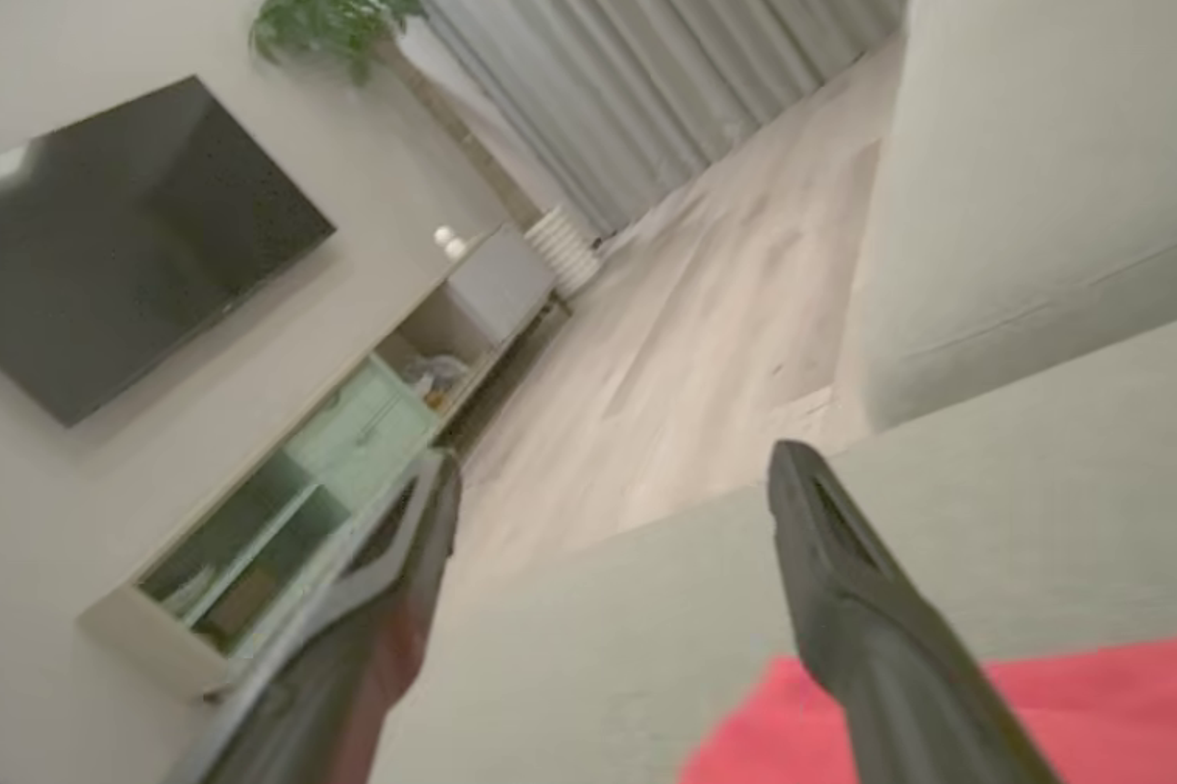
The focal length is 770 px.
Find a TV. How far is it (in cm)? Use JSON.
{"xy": [93, 241], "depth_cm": 215.5}
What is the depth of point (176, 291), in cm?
228.0
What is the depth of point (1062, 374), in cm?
33.9
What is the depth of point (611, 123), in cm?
380.6
